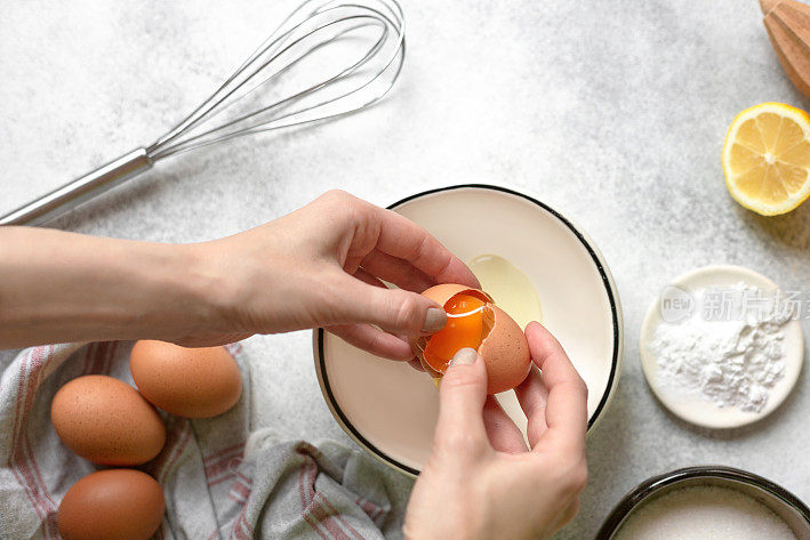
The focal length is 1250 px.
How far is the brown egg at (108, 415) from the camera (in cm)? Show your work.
Endpoints: (50, 419), (162, 419)
Real size ~ 5.9 cm
Size in the image = 162 - 50 = 112 px
Depth = focal length * real size / size in the image = 1250 * 5.9 / 112 = 65.8 cm
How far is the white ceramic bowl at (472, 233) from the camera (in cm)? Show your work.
Endpoints: (311, 337), (622, 337)
Real size ~ 16.5 cm
Size in the image = 622 - 311 = 311 px
Depth = focal length * real size / size in the image = 1250 * 16.5 / 311 = 66.3 cm
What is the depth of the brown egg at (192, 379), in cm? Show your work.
Endpoints: (131, 376), (242, 386)
Real size ~ 5.9 cm
Size in the image = sqrt((242 - 131)**2 + (386 - 376)**2) = 111 px
Depth = focal length * real size / size in the image = 1250 * 5.9 / 111 = 66.4 cm
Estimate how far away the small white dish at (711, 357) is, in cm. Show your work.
Endpoints: (639, 347), (804, 347)
Real size ~ 9.1 cm
Size in the image = 804 - 639 = 165 px
Depth = focal length * real size / size in the image = 1250 * 9.1 / 165 = 68.9 cm
